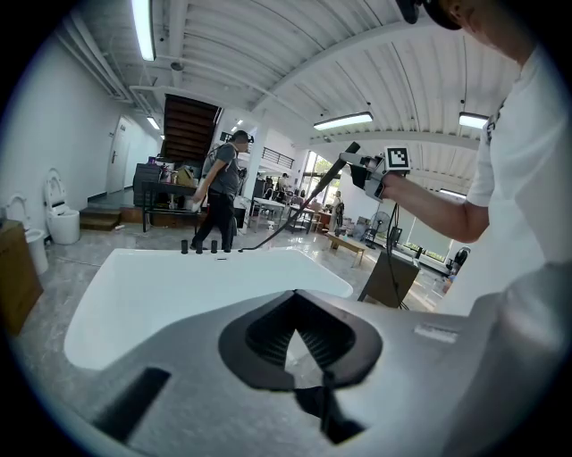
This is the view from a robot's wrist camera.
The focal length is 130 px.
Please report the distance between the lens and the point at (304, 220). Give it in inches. 179.7 inches
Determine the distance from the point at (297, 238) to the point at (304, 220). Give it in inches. 42.2 inches
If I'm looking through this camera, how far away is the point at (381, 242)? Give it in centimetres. 516.0 centimetres
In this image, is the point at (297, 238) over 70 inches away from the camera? yes
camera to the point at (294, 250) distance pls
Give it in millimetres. 1338 millimetres
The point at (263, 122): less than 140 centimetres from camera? no
